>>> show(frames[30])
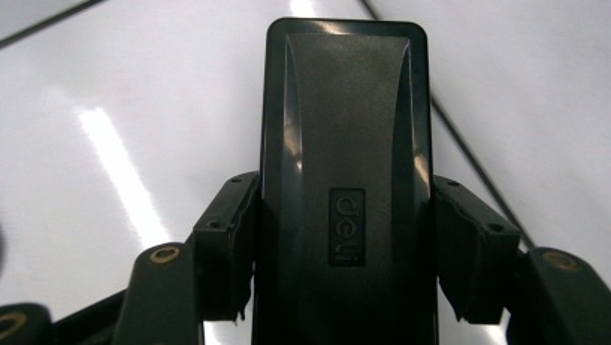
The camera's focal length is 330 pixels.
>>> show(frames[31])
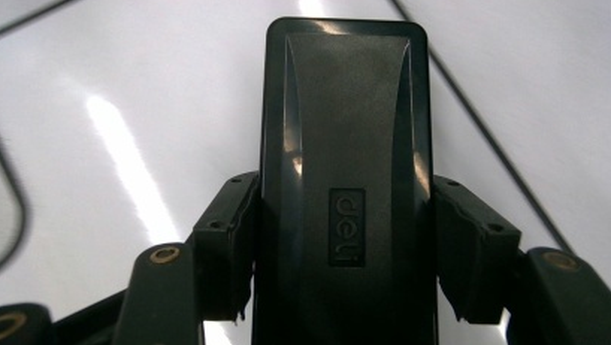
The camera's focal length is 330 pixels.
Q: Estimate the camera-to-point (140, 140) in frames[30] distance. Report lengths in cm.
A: roughly 12 centimetres
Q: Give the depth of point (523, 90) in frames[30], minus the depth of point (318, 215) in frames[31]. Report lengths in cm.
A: 6 centimetres
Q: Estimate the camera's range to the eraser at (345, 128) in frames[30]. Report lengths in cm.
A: roughly 8 centimetres
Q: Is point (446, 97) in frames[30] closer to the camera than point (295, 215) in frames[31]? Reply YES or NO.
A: NO
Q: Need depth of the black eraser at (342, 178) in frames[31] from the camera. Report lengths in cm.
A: roughly 8 centimetres
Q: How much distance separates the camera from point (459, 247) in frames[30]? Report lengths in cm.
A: roughly 7 centimetres
